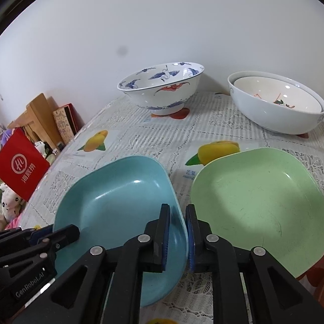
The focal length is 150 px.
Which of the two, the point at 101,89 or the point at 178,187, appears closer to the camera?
the point at 178,187

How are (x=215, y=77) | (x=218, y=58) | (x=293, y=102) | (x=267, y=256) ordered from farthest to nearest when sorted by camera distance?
(x=215, y=77) > (x=218, y=58) > (x=293, y=102) > (x=267, y=256)

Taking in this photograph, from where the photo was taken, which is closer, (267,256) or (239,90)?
(267,256)

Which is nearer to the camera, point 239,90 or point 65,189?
point 239,90

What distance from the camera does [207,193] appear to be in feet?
0.516

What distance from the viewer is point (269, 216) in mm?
125

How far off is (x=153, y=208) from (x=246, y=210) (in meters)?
0.097

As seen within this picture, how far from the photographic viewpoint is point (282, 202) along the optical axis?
13.0cm

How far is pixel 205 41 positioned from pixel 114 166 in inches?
13.32

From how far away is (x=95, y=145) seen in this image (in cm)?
29.2

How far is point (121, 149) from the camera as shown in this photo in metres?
0.259

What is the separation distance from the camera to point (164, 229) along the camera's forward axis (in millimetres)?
84

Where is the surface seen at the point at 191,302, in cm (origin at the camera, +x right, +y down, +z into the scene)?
(2.2, 12.4, 9.2)

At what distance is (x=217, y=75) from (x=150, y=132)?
0.747 feet

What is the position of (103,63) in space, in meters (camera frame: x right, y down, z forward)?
(-0.198, -0.320, 0.400)

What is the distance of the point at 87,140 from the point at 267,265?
35.9 cm

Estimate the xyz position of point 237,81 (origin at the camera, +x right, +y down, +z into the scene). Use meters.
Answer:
(0.143, -0.161, 0.245)

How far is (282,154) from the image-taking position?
14.1cm

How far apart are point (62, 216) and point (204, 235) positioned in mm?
159

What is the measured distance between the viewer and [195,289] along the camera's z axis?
10.0 cm

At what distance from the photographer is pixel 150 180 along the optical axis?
0.165 meters

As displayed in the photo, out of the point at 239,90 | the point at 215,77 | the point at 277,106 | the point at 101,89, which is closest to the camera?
the point at 277,106

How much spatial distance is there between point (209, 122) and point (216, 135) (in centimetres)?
4.1
